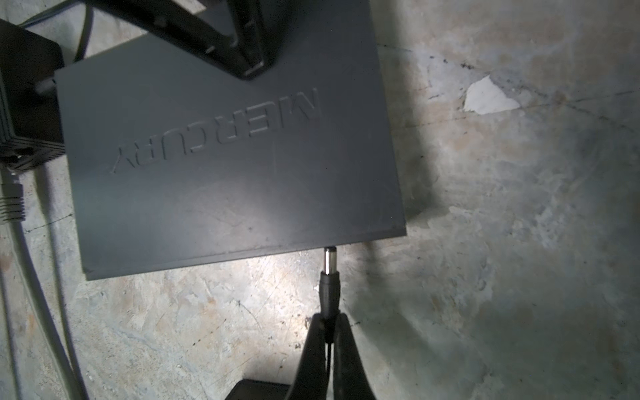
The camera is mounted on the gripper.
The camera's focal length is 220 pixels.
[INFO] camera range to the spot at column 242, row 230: 3.9 inches
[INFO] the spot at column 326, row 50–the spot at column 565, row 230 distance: 4.7 inches
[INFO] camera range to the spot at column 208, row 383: 5.1 inches
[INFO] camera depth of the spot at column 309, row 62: 3.5 inches
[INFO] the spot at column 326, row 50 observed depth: 3.4 inches
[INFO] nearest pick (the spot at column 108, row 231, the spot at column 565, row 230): The spot at column 565, row 230
